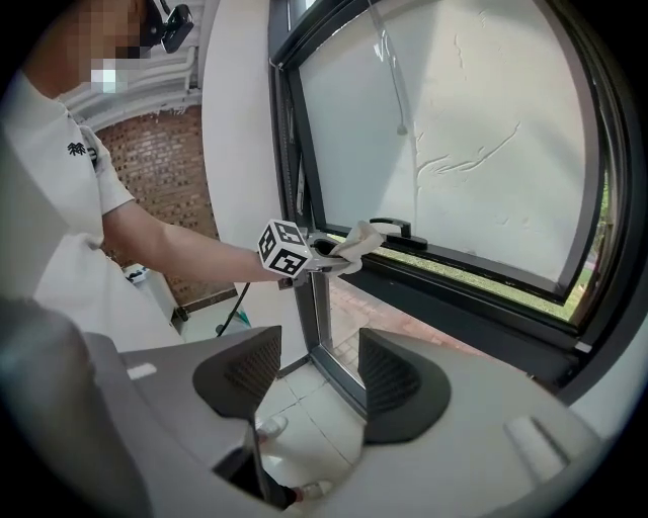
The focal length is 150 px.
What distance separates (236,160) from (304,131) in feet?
0.900

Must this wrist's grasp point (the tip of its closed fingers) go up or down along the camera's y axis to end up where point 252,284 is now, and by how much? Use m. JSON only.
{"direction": "down", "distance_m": 0.081}

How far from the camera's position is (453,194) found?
0.252 meters

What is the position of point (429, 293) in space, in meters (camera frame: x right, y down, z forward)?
(0.195, 0.070, 0.236)

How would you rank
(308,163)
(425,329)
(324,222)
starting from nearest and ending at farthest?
(308,163) → (324,222) → (425,329)

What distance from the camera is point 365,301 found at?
161.9 cm

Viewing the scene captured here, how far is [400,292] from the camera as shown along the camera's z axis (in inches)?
11.31

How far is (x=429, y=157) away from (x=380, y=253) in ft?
0.810

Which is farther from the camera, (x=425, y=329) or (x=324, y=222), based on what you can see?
(x=425, y=329)

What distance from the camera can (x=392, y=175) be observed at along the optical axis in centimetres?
34.7

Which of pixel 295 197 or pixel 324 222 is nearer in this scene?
pixel 295 197

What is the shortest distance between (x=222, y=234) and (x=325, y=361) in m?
0.898

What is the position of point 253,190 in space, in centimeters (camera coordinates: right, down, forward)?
(-25.7, -24.6, 53.5)

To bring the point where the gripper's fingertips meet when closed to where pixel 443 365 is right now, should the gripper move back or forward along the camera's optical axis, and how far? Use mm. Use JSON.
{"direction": "back", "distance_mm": 65}

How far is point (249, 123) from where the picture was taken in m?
0.442

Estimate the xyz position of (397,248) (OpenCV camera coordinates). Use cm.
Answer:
(19.3, -1.6, 36.2)

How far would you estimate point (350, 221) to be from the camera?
524 mm

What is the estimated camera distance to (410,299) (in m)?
0.272

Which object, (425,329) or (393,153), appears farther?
(425,329)

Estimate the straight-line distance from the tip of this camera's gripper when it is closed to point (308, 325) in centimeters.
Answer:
82.4

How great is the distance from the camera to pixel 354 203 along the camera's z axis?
1.584 feet

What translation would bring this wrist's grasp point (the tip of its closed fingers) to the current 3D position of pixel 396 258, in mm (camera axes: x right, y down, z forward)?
(170, -45, 203)

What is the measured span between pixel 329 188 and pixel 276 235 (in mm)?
390

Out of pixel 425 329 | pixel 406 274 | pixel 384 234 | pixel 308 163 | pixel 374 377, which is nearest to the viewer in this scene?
pixel 374 377

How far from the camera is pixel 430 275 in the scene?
0.236 m

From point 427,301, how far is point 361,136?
0.445m

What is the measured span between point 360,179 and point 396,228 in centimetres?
18.3
